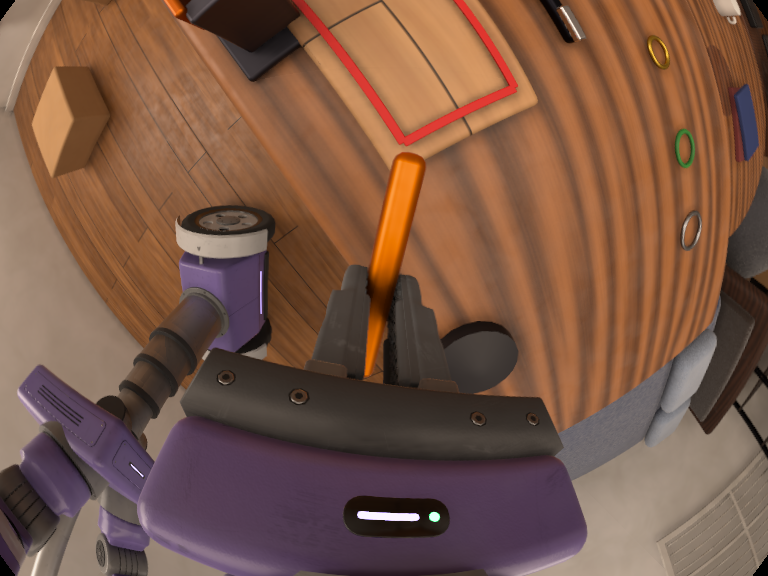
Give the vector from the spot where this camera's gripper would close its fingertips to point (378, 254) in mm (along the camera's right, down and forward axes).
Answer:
(1, -18, -18)

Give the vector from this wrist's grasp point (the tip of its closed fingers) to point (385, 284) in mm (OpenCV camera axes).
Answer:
(4, -4, -13)

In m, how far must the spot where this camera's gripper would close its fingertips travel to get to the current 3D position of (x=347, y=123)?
0.139

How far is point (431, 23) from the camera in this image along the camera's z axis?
0.140 metres

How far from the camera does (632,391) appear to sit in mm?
844

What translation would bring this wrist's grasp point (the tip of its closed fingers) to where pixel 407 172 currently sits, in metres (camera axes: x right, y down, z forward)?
(0.014, -0.054, -0.034)

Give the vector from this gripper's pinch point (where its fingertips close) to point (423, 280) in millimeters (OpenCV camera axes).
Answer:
(40, -9, 108)

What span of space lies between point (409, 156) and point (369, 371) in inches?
4.69

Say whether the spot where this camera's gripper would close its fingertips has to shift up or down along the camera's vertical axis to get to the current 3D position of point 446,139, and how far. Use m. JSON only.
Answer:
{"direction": "up", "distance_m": 0.113}

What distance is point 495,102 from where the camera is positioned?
17.0 cm

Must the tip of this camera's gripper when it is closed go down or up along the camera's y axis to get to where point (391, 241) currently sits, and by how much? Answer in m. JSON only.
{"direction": "up", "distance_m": 0.024}

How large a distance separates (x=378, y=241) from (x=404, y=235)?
0.042 feet

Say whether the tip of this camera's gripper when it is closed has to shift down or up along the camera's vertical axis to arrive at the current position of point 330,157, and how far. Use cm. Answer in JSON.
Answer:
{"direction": "up", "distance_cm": 10.7}

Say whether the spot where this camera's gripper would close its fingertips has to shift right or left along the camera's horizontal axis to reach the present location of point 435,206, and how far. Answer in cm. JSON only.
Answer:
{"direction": "right", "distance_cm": 4.6}

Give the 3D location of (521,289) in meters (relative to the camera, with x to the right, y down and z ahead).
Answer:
(0.141, 0.002, 0.266)

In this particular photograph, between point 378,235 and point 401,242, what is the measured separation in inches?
0.45

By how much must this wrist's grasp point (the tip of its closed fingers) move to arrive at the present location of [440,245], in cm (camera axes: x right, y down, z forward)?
(5.3, -4.0, 9.0)

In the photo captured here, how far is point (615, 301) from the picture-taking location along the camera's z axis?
274mm

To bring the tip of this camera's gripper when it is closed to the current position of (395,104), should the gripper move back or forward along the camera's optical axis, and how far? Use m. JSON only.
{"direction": "forward", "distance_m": 0.021}

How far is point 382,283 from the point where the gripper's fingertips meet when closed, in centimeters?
1.5
